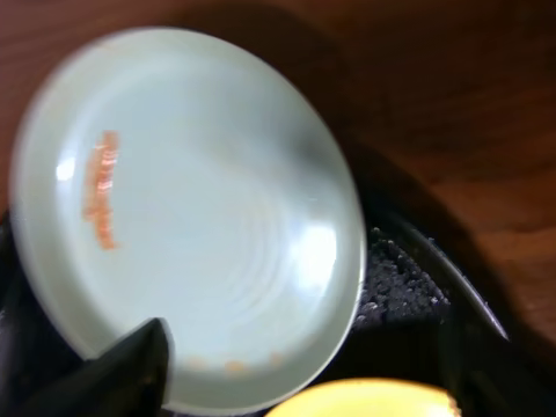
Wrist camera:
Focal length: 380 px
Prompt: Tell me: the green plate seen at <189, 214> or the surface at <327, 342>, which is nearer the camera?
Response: The surface at <327, 342> is closest.

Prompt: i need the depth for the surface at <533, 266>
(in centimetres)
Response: Roughly 15.9cm.

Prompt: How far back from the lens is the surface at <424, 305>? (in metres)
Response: About 0.171m.

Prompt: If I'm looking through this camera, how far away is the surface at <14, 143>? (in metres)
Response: I'd say 0.258m.

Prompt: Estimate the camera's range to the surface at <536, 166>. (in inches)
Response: It's about 6.2in away.

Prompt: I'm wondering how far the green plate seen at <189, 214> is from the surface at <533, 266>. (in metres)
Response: Straight line: 0.162m.

